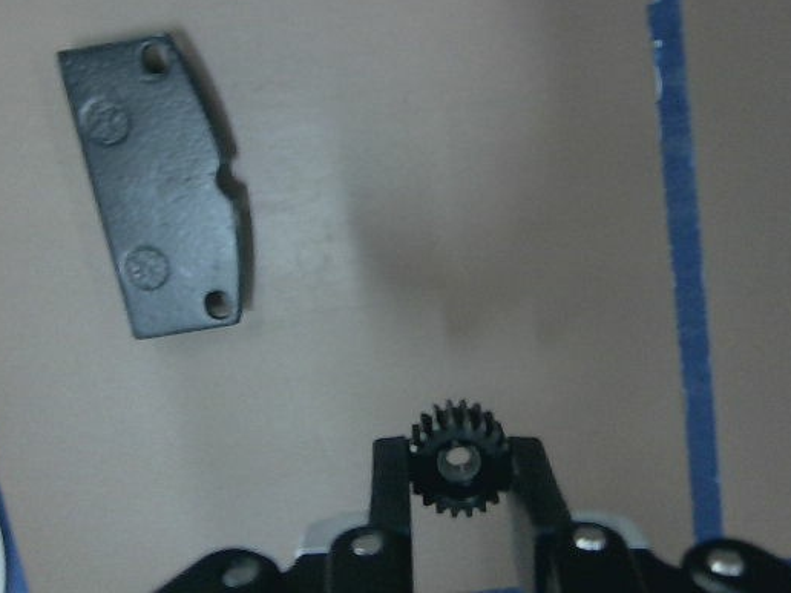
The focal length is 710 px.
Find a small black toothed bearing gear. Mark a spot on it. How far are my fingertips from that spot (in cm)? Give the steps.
Where the fingertips would meet: at (456, 483), depth ≈ 16.0 cm
Small black toothed bearing gear: at (460, 446), depth ≈ 15.1 cm
Ahead = object depth − fingertip depth = 15.1 − 16.0 = -0.9 cm
Right of the fingertips ≈ 0.0 cm
Down from the fingertips ≈ -1.1 cm
Straight-line distance = √(ahead² + right² + down²) = √((-0.9)² + 0.0² + (-1.1)²) = 1.4 cm
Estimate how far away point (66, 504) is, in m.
0.243
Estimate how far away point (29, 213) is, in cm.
22.4
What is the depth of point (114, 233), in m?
0.215
